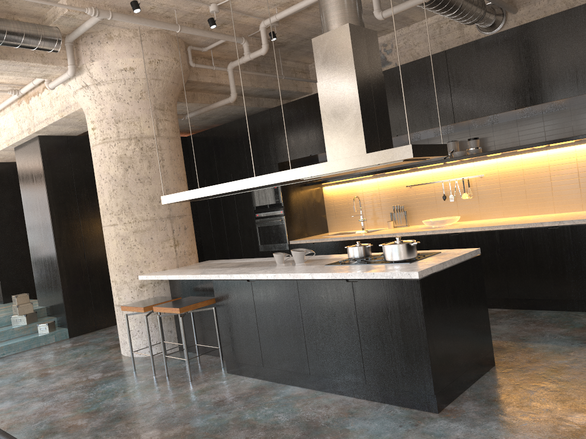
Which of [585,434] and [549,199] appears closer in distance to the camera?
[585,434]

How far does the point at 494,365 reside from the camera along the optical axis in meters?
4.04

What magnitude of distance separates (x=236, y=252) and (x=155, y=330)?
10.0 ft

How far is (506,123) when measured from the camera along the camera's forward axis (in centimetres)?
646

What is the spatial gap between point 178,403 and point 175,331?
1.77 metres

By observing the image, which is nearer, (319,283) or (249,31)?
(319,283)

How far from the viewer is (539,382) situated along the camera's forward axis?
3.61 metres

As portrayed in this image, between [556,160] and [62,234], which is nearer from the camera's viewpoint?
[556,160]

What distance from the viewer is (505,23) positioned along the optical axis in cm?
634

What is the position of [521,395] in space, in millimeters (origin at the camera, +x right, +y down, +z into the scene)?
(1545, 1193, 3430)

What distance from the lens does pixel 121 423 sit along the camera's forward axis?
393cm

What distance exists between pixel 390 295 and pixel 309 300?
75 cm

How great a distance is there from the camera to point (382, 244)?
12.8 ft

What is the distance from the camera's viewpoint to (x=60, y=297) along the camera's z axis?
7.52 metres

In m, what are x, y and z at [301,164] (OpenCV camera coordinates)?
(0.14, -0.90, 8.26)

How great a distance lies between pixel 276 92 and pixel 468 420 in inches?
240

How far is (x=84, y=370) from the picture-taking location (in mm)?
5629

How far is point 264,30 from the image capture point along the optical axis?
6042 mm

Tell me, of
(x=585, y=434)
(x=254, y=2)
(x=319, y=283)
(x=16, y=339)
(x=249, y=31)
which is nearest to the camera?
(x=585, y=434)

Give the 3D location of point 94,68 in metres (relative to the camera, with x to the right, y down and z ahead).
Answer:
(-2.18, -1.65, 5.57)

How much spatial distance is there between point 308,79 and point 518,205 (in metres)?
3.57

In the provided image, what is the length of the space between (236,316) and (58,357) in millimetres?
3157

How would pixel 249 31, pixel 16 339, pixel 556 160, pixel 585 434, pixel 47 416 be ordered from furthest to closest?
pixel 16 339, pixel 249 31, pixel 556 160, pixel 47 416, pixel 585 434
